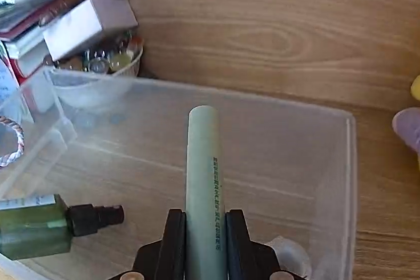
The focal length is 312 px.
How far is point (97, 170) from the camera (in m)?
0.261
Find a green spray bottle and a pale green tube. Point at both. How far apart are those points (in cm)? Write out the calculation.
Green spray bottle: at (41, 223), depth ≈ 17.6 cm
Pale green tube: at (202, 192), depth ≈ 11.8 cm
Difference in the image plane ≈ 10.8 cm
Depth difference = 17.6 − 11.8 = 5.8 cm
Straight-line distance = √(difference in the image plane² + depth difference²) = √(10.8² + 5.8²) = 12.3 cm
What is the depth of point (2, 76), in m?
0.284
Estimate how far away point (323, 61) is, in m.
0.291
